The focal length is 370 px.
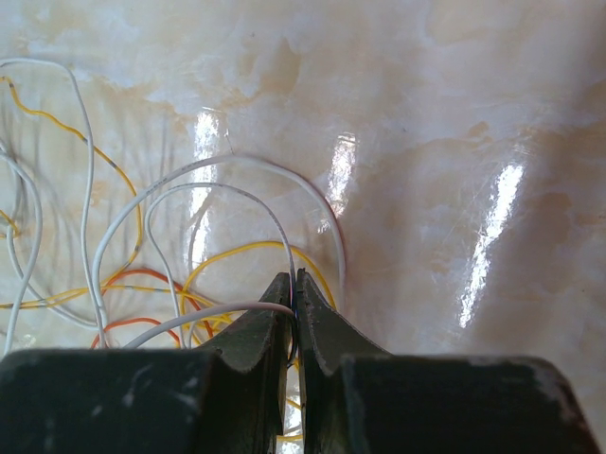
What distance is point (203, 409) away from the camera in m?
0.03

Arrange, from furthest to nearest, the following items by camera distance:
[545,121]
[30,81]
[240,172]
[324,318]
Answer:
1. [30,81]
2. [240,172]
3. [545,121]
4. [324,318]

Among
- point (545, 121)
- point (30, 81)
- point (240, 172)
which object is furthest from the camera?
point (30, 81)

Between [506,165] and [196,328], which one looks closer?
[506,165]

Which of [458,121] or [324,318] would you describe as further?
[458,121]

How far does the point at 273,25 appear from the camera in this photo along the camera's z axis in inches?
5.69

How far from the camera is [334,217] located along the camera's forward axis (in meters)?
0.15

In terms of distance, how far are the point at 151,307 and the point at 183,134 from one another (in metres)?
0.09

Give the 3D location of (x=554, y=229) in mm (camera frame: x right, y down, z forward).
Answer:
(91, 0, 133)

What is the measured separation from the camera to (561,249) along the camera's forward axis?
134 millimetres

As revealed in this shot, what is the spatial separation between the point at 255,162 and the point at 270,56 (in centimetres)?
4.3

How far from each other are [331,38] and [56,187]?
0.519 feet

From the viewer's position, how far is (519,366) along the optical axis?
3.3 centimetres

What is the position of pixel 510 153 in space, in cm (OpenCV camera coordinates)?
(7.5, -2.7, 13.2)

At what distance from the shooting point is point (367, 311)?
16.0 cm

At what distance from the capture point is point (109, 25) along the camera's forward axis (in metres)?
0.16

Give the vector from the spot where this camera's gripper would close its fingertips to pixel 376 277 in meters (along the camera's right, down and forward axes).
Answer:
(0.035, 0.000, 0.007)

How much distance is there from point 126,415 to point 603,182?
6.11 inches

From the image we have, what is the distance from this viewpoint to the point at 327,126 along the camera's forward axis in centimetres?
14.7

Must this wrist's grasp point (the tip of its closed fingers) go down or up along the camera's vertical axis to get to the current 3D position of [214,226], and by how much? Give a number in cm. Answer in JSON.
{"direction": "up", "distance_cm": 2.2}

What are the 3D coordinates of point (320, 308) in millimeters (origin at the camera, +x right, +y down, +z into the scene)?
(5, 22, 103)

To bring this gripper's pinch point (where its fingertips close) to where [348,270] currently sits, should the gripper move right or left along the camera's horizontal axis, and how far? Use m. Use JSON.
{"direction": "right", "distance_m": 0.023}

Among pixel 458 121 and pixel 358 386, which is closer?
pixel 358 386

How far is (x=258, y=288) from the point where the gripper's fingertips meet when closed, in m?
0.03

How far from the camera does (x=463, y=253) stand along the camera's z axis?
144 millimetres

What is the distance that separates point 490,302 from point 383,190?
6.1 centimetres

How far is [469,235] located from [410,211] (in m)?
0.02
